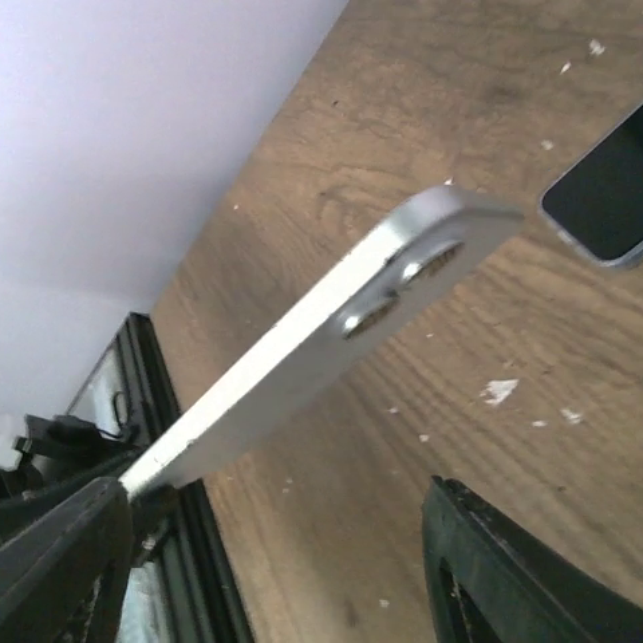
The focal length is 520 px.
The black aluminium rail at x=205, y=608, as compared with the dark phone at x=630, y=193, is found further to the left in the image.
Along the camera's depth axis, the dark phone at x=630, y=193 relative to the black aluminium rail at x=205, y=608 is closer.
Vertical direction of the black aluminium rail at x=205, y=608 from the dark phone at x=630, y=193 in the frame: down
